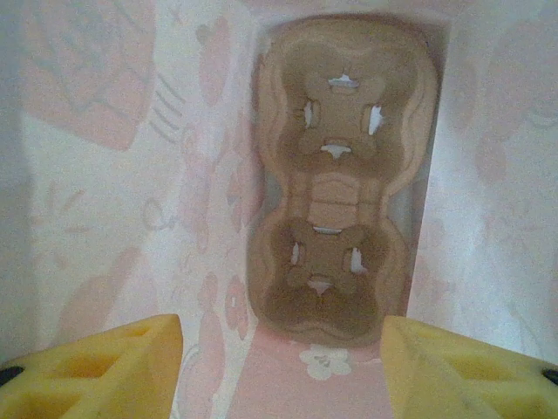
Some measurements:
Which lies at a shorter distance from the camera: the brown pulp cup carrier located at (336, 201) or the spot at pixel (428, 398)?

spot at pixel (428, 398)

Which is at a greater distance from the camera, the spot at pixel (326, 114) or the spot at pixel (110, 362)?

spot at pixel (326, 114)

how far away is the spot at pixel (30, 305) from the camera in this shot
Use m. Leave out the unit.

0.072

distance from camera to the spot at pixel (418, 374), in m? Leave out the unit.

0.071

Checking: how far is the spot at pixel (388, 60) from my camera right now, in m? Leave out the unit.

0.199

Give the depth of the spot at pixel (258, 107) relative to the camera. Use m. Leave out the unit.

0.219

